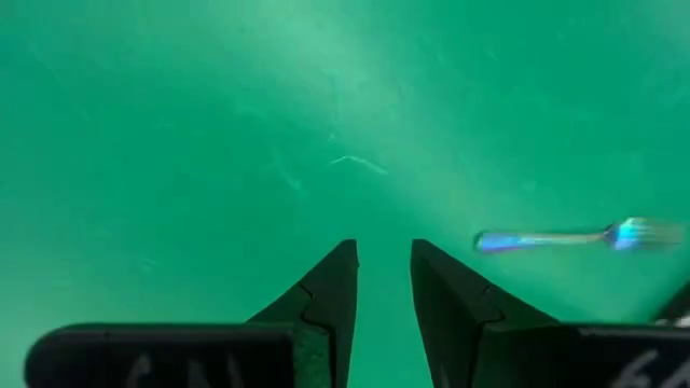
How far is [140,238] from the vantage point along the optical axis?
0.238m

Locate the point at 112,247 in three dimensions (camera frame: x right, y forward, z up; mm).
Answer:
(-160, 235, -34)

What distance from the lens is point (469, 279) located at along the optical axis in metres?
0.076

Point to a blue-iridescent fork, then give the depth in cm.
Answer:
[570, 236], 31.6 cm

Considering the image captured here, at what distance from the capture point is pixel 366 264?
0.914ft

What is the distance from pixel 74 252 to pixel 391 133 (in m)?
0.234

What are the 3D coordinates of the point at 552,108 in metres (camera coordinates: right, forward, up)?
(0.171, 0.290, 0.074)

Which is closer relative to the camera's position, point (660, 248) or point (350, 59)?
point (350, 59)

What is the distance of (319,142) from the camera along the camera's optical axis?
0.253 meters

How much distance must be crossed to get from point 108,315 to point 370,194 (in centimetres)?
20.6

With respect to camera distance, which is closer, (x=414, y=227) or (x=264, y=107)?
(x=264, y=107)

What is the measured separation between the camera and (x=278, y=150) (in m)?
0.248

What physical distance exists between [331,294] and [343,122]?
0.199 m

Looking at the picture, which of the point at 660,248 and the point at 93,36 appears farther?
the point at 660,248

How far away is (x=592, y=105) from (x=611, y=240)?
0.428 feet

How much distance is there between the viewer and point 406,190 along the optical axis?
0.275 metres

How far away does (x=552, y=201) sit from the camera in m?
0.306

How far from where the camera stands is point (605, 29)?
0.287 m
